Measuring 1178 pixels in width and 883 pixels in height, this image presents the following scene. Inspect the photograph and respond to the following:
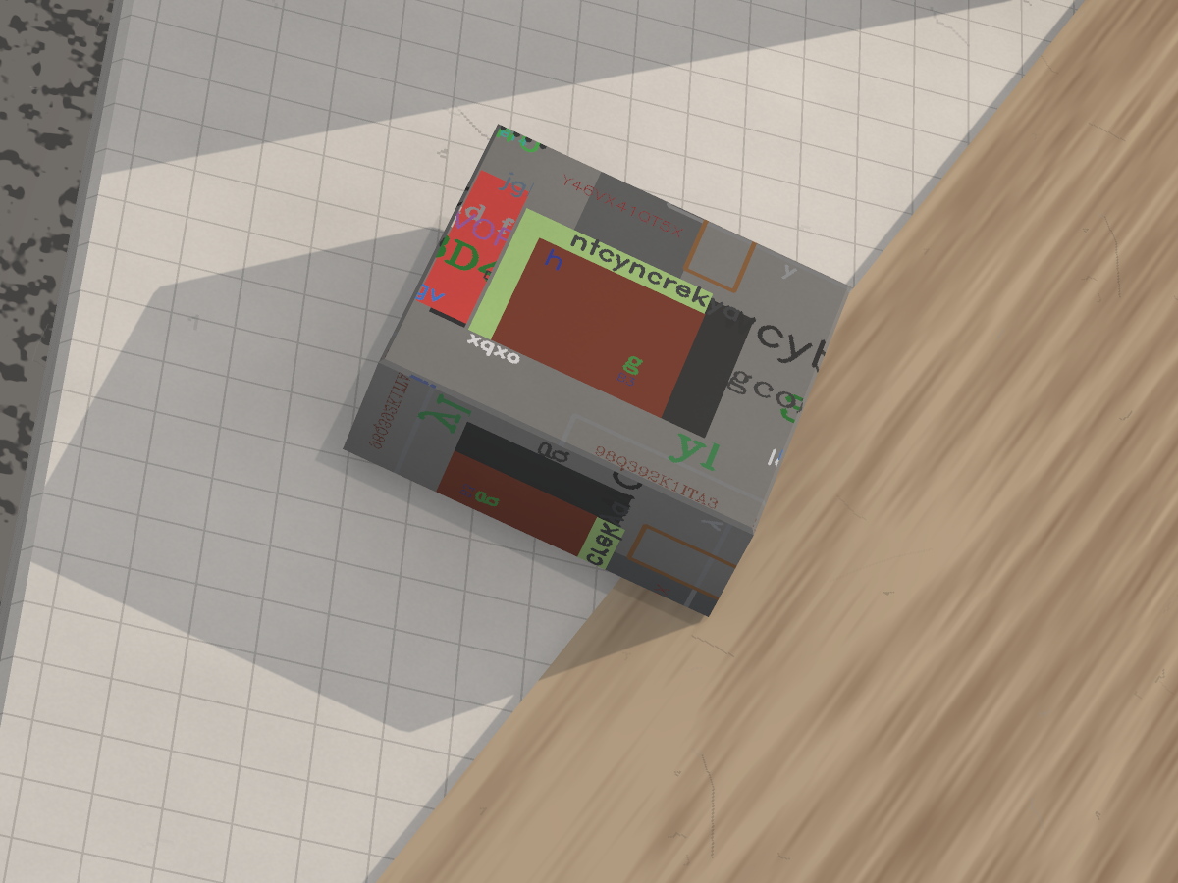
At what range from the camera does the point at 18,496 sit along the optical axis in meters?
1.71

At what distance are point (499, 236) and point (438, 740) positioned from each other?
0.340 feet

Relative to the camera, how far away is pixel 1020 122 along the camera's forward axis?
0.93 metres

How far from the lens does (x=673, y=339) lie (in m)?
0.82

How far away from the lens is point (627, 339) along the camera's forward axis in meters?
0.81

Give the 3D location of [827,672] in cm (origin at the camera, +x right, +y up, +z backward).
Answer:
(4.6, -4.5, -81.4)

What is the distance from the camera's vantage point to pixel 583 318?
0.81 metres

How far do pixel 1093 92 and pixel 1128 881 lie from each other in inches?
8.32

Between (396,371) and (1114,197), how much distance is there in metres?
0.20

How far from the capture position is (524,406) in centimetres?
79.4

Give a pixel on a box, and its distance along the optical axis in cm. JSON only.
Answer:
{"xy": [600, 371], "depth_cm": 80.5}

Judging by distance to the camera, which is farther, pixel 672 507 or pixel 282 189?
pixel 282 189

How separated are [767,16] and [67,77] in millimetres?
968

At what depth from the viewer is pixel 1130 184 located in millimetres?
924

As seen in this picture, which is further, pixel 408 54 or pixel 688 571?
pixel 408 54

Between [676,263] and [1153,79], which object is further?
[1153,79]

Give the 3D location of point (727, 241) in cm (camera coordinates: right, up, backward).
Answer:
(2.8, 4.0, -83.6)

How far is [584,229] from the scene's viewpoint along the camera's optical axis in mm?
827
